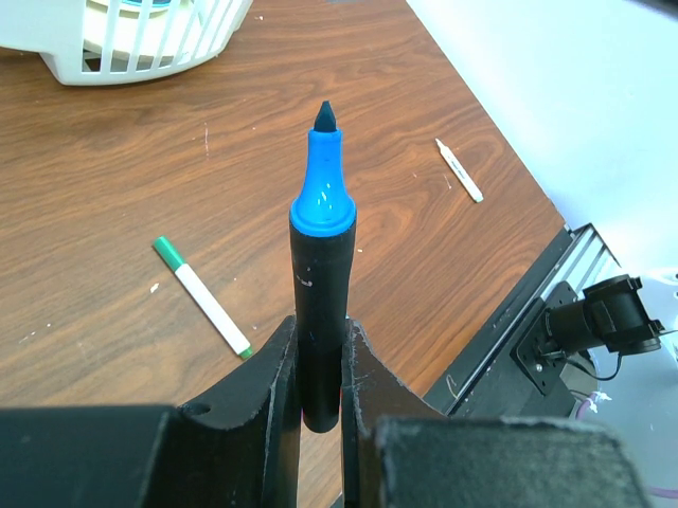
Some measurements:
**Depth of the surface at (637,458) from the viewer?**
~549 millimeters

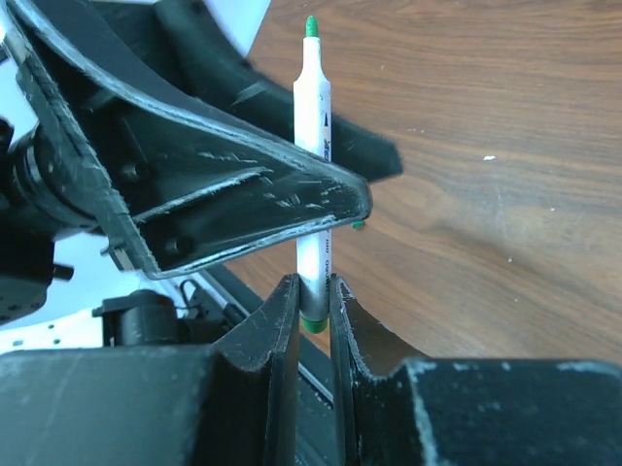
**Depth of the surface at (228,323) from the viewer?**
~474 millimeters

